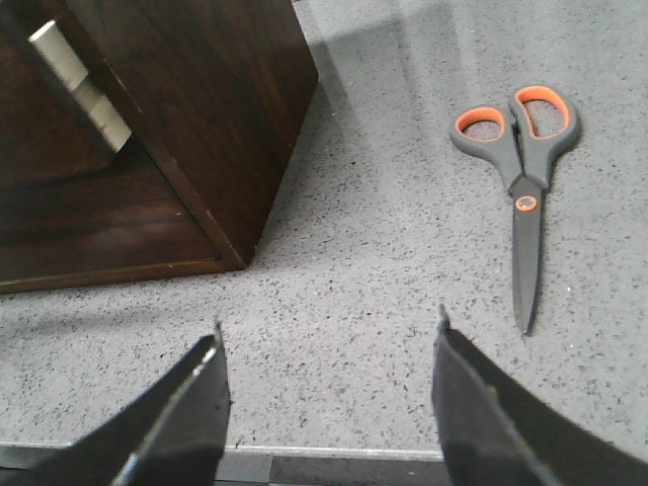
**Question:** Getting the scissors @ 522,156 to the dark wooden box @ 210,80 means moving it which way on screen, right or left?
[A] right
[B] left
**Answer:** [B]

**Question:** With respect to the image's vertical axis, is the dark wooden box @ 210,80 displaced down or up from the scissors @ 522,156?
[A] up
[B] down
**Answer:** [A]

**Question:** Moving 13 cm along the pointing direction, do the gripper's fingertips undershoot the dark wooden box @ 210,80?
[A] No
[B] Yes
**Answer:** [B]

